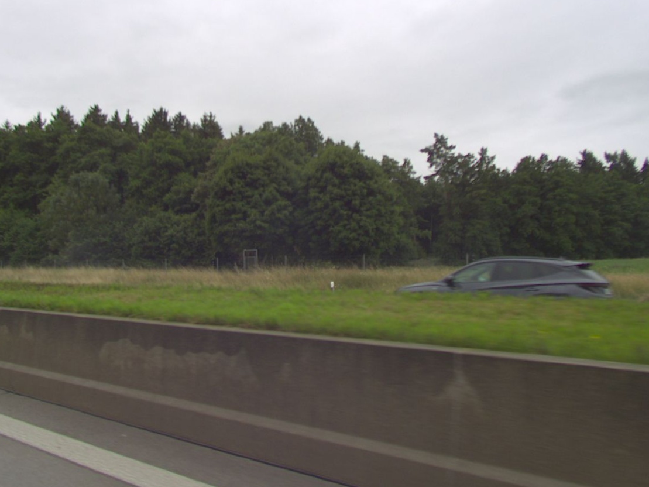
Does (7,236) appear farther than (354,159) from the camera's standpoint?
Yes

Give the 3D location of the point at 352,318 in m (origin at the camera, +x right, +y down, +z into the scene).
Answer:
(0.23, 0.64, 5.22)

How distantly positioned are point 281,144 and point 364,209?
61.0ft

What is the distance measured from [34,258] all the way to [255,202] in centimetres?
3796

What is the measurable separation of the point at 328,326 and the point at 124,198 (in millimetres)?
71979

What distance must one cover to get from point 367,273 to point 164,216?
38341mm

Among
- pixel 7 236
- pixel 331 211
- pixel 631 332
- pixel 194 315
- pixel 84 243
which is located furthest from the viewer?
pixel 7 236

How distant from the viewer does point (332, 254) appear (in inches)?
1611

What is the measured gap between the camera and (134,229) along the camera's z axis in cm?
5989

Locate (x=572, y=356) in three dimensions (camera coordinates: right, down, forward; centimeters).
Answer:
(141, 64, 358)

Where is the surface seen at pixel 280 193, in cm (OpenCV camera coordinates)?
(-321, -353, 4208)

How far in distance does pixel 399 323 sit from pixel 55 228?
207 ft

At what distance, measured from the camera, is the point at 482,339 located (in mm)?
3788

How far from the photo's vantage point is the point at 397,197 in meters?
43.3

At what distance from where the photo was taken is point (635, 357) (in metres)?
3.38

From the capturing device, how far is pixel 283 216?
41.1 m

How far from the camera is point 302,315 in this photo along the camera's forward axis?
5.43 metres

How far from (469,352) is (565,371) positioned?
1.97ft

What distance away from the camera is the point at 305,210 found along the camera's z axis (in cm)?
4283

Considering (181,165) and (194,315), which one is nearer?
(194,315)

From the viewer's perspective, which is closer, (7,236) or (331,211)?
(331,211)

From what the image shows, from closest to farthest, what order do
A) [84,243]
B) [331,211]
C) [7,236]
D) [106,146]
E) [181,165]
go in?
[331,211], [84,243], [181,165], [7,236], [106,146]

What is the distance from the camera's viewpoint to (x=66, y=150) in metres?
73.8
